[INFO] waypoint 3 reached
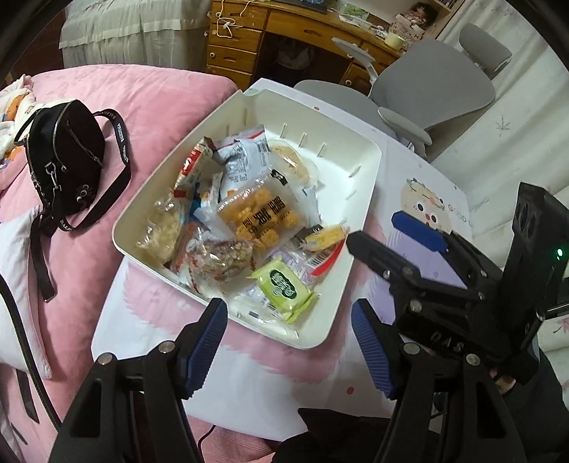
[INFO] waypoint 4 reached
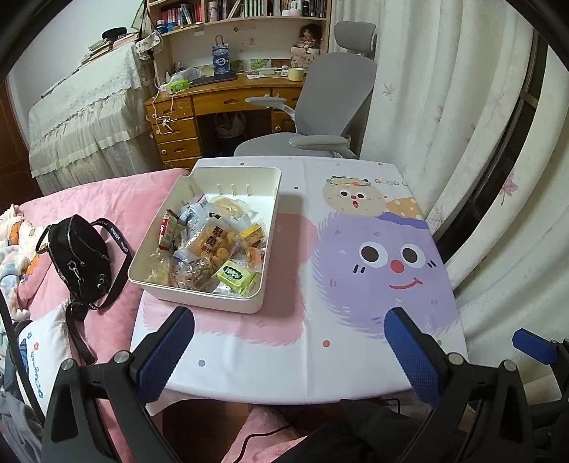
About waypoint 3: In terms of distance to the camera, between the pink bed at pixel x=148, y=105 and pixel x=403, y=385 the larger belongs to the pink bed at pixel x=148, y=105.
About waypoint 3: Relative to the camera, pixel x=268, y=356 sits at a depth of 25.7 centimeters.
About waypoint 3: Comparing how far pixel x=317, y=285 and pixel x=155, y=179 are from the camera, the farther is pixel x=317, y=285.
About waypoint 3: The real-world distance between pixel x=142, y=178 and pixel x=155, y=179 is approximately 30.0 centimeters.
